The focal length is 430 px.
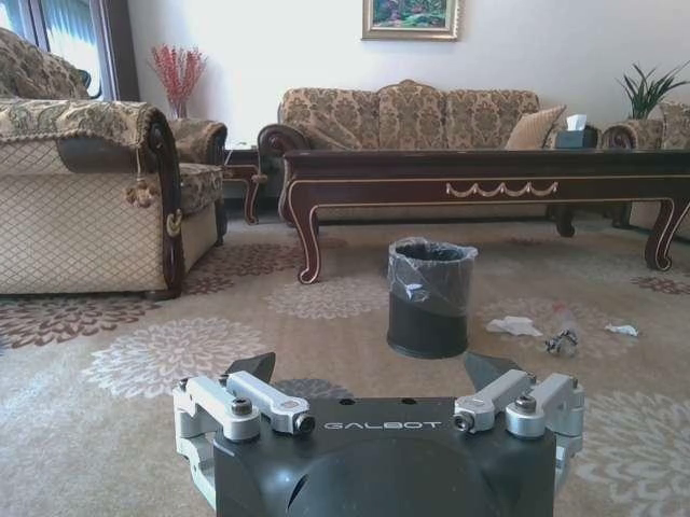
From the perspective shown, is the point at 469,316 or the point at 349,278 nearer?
the point at 469,316

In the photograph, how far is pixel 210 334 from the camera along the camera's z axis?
4.074 feet

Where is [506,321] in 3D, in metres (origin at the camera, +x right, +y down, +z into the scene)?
(0.482, 0.172, 1.283)

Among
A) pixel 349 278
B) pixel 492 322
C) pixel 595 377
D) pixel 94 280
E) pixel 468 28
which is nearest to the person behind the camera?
pixel 595 377

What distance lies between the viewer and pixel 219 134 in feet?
7.134

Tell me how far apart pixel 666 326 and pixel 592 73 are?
10.334ft

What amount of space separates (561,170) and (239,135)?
2.629 meters

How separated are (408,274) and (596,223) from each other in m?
2.430

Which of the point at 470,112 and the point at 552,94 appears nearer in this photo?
the point at 470,112

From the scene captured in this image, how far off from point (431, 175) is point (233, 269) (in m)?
0.937

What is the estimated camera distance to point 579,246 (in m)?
2.268

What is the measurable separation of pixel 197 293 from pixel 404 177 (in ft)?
2.918

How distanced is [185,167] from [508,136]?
8.415ft

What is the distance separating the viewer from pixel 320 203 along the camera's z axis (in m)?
1.594

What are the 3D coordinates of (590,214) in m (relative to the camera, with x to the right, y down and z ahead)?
(1.865, -0.382, 3.234)

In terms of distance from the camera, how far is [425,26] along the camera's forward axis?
3.387m

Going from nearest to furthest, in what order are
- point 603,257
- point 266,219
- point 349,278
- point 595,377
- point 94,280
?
point 595,377 < point 94,280 < point 349,278 < point 603,257 < point 266,219

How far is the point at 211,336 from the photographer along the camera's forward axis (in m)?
1.233

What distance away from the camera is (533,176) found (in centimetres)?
164.4

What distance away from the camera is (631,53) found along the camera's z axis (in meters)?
3.558

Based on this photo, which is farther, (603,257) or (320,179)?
(603,257)

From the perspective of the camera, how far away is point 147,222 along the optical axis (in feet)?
4.644

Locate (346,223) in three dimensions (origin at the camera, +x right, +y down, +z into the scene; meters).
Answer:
(-0.002, -0.278, 2.868)
